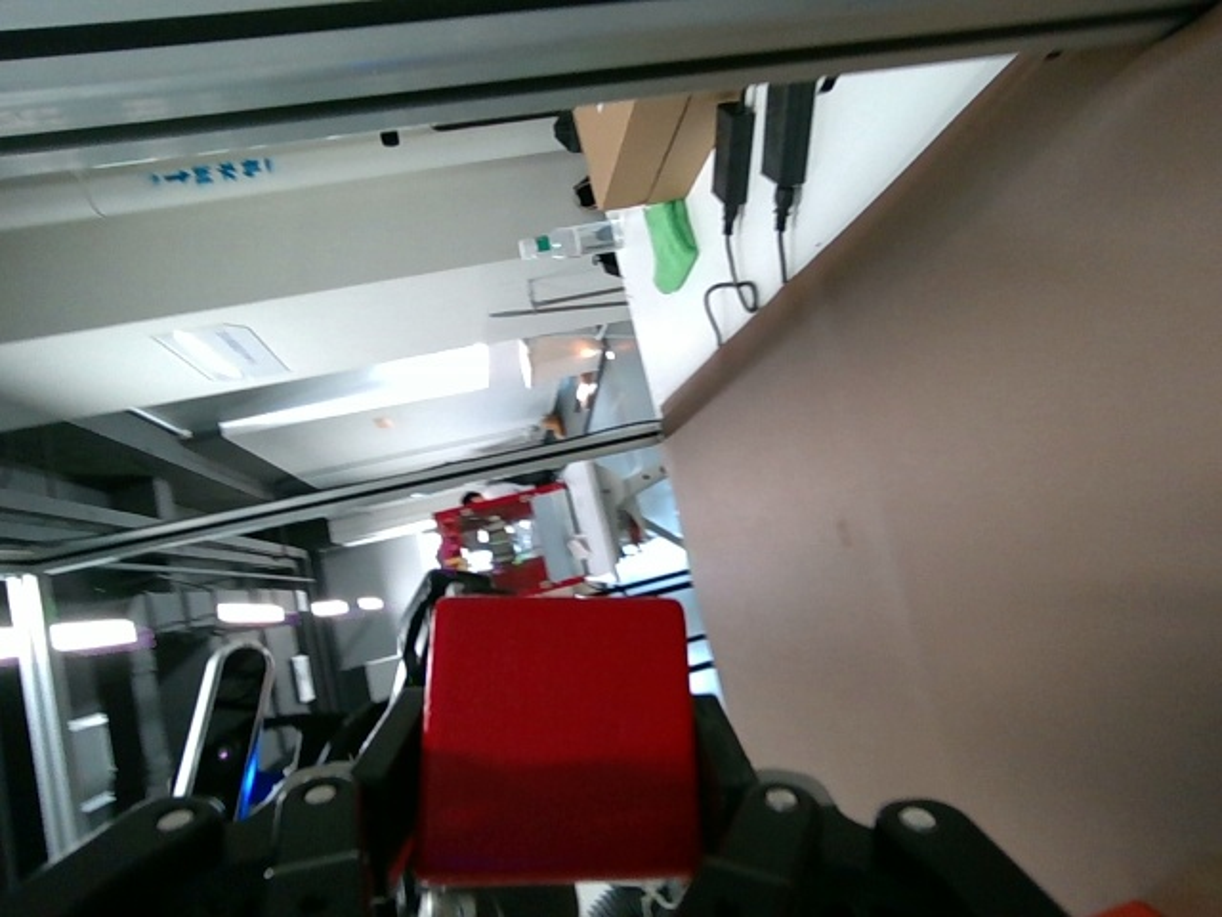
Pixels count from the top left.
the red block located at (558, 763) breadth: 5.0 cm.
